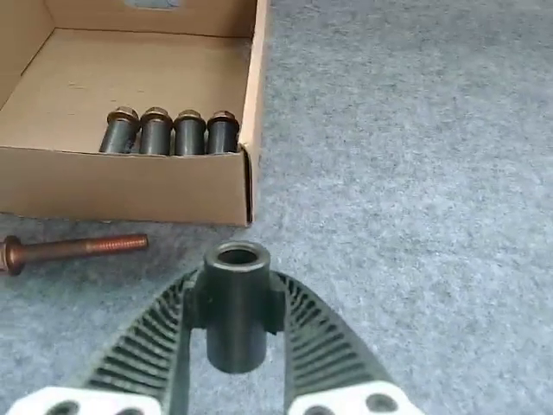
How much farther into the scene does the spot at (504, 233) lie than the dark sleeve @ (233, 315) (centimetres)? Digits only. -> 10.6
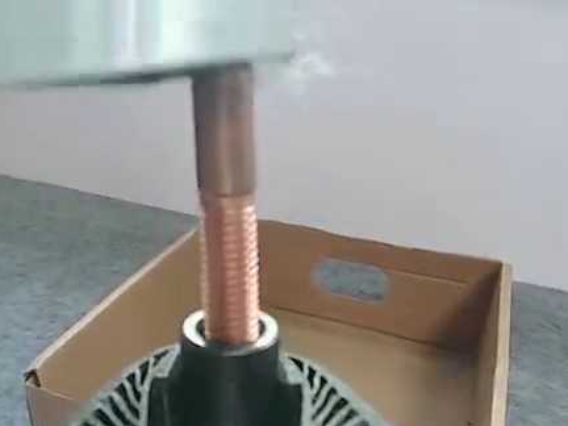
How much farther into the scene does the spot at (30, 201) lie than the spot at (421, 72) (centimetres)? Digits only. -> 13.3
